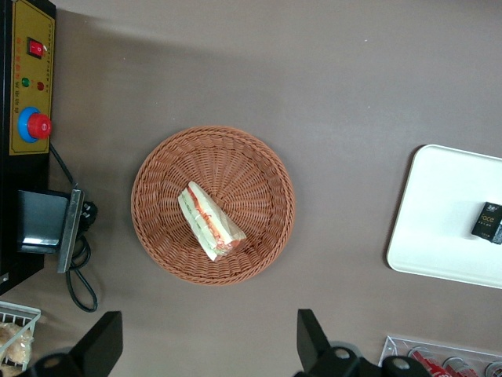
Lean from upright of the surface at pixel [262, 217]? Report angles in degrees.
81
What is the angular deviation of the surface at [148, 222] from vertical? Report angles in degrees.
37
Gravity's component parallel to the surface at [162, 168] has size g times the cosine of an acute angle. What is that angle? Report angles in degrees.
45
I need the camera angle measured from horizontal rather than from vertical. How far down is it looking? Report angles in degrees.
82
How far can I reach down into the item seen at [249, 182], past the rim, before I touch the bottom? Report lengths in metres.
0.045
